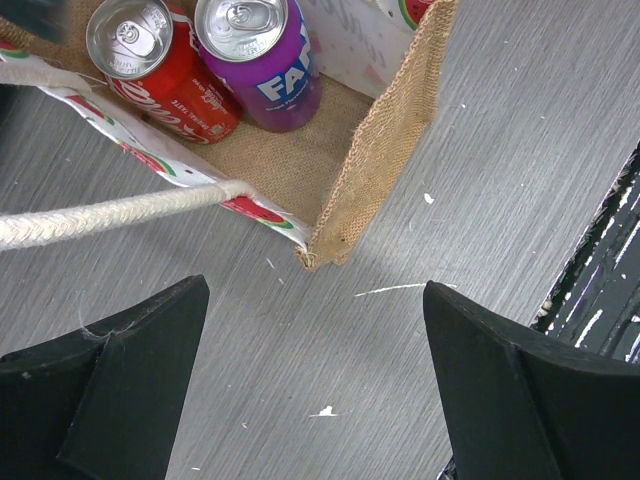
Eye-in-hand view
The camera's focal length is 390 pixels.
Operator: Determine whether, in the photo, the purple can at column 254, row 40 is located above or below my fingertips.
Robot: above
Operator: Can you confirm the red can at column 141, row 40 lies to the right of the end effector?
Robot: no
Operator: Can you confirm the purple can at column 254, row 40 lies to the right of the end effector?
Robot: no
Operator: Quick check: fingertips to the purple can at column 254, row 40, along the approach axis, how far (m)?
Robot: roughly 0.142 metres
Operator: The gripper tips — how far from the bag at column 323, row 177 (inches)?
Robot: roughly 7.2 inches
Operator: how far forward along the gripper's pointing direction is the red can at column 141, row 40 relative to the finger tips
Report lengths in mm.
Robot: roughly 148 millimetres
